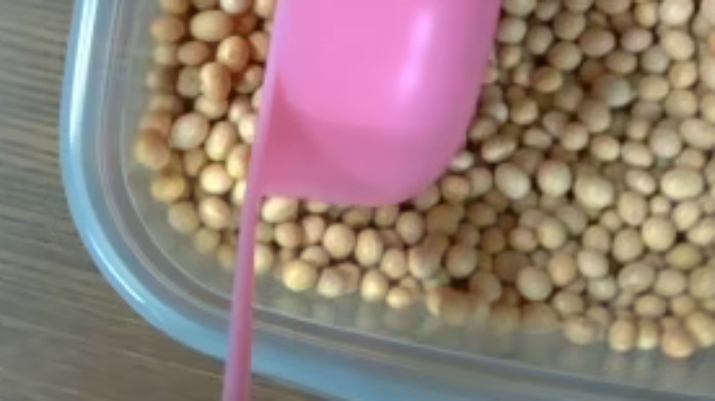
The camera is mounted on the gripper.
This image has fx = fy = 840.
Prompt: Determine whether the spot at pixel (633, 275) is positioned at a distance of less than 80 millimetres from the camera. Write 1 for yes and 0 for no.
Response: 0

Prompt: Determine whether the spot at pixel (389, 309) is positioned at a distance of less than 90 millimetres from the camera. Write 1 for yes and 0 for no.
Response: 0

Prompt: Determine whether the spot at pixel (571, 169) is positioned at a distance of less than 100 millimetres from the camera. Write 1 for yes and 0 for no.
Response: 0

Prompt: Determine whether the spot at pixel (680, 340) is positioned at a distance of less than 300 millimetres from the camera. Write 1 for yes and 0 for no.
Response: 1

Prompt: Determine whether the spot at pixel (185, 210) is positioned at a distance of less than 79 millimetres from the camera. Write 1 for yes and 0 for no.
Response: 0

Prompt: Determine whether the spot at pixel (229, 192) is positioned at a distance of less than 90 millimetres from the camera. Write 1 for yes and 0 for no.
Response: 0

